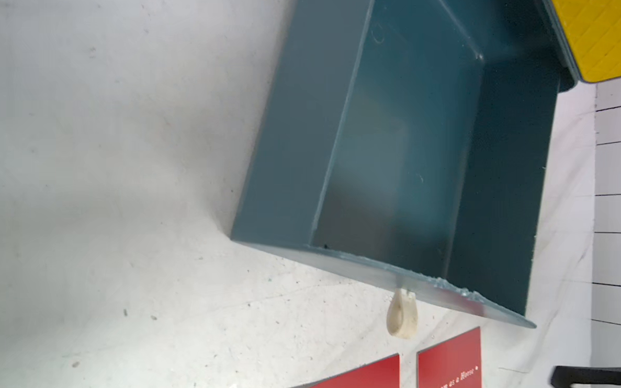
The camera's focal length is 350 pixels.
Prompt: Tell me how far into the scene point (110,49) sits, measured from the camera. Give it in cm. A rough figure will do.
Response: approximately 13 centimetres

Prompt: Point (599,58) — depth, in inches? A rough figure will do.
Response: approximately 9 inches

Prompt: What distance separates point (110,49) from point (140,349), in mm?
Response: approximately 101 millimetres

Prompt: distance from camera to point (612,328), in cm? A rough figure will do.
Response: approximately 57 centimetres

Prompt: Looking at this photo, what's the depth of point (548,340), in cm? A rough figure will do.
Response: approximately 43 centimetres

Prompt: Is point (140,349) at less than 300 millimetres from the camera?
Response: yes

